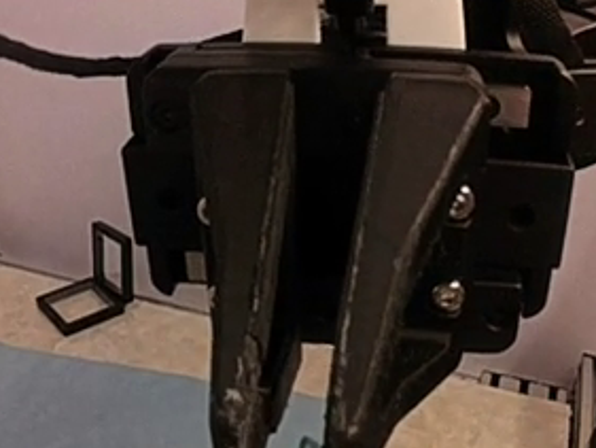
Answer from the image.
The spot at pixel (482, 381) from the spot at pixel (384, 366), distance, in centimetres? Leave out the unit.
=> 64
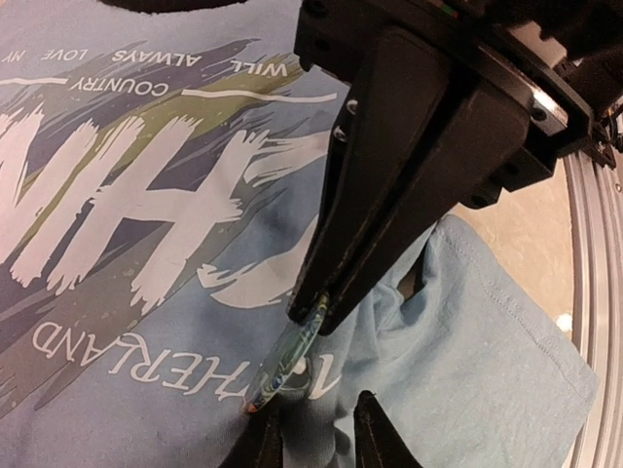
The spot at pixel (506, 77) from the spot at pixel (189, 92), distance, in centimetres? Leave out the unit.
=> 18
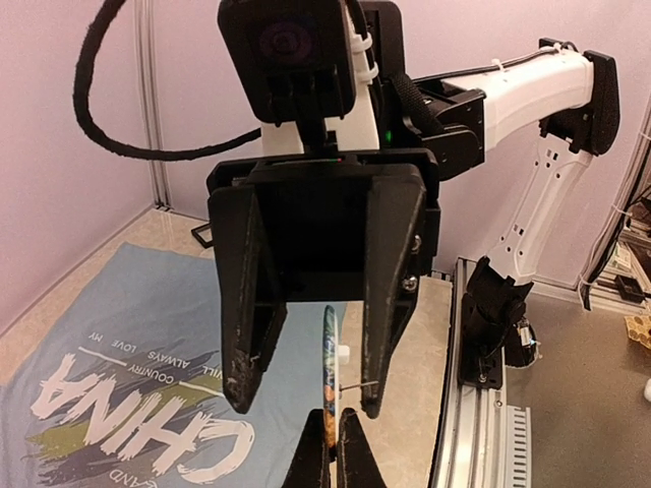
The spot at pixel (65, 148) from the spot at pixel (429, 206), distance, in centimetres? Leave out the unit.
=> 70
